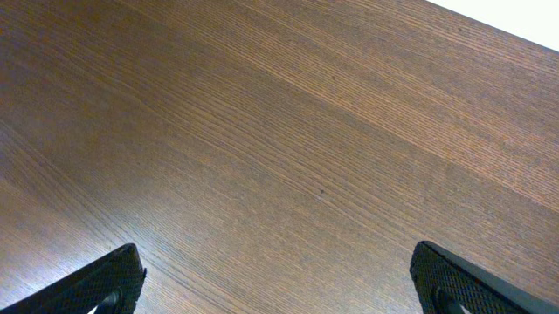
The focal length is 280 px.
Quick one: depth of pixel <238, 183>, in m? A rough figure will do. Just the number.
0.33
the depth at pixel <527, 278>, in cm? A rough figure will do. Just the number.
28
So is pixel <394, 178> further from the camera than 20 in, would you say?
no
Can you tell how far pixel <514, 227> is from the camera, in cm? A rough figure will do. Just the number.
29
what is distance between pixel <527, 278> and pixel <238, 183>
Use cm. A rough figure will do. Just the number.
31
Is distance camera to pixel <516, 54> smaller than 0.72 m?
yes
